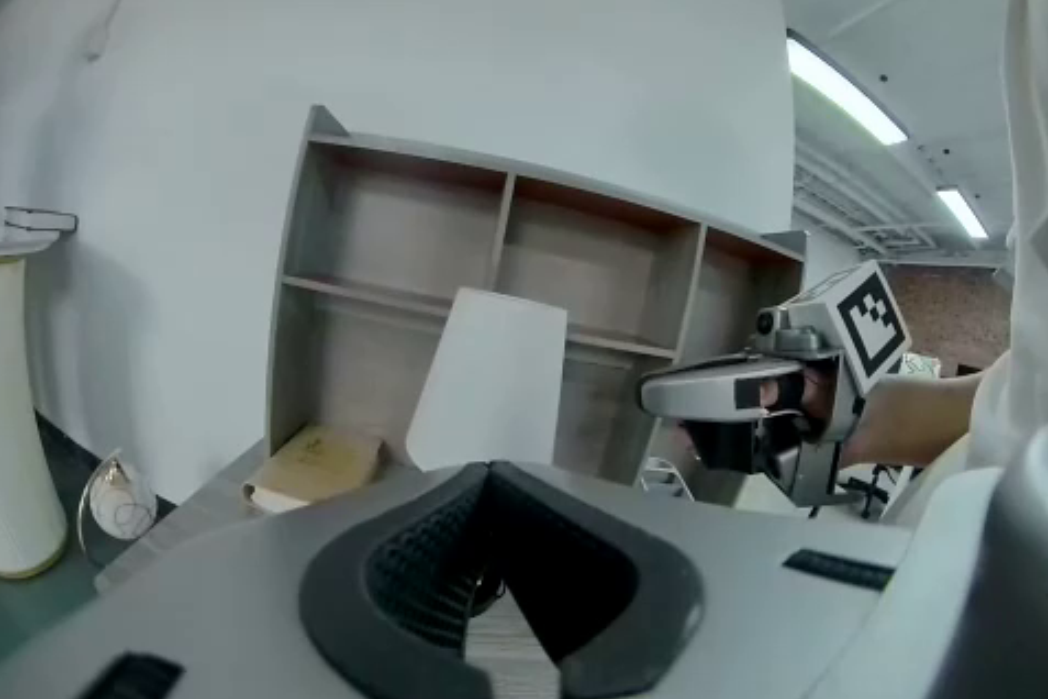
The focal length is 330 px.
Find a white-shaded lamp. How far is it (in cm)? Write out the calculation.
Location: (491, 392)
Edges: (426, 376), (559, 394)
Apparent size = √((559 - 426)² + (394 - 376)²) = 134 px
Real size ≈ 12.9 cm
Distance from the camera = focal length · real size / apparent size = 330 · 12.9 / 134 = 31.8 cm
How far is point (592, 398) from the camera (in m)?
0.622
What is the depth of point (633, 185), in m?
0.582
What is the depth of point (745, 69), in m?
0.554
